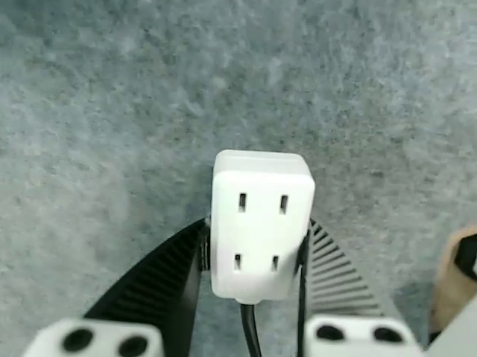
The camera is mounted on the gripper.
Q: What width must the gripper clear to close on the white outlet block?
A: Roughly 33 millimetres
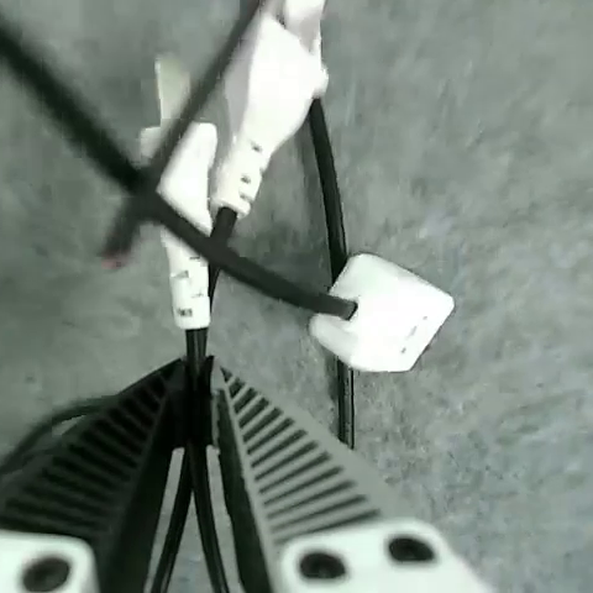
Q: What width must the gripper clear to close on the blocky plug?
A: Roughly 33 millimetres
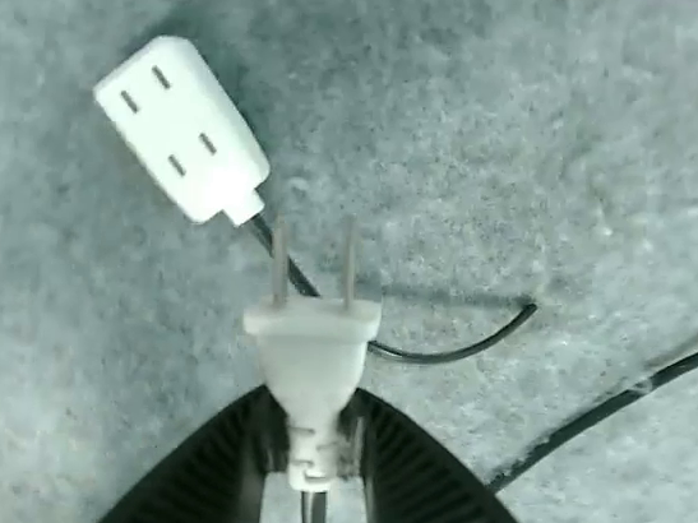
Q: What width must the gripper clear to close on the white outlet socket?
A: Roughly 32 millimetres
